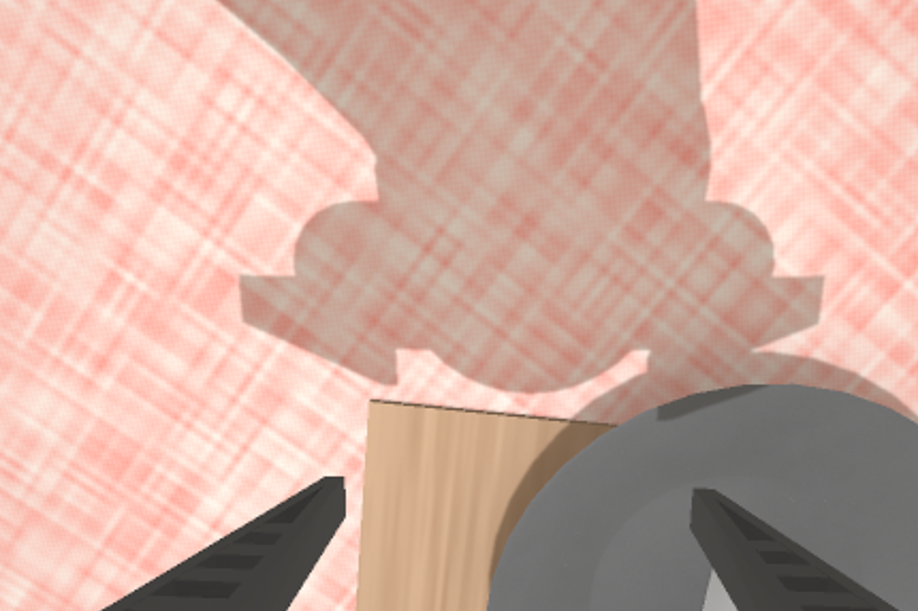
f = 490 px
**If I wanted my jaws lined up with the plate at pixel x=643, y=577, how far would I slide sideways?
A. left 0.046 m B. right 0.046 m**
B

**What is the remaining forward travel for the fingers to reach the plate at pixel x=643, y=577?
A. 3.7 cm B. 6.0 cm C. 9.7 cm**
B

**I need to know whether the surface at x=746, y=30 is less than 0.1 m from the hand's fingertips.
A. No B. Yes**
A

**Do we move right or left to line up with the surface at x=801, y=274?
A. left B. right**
B

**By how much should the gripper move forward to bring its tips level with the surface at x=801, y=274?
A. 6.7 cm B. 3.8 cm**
A

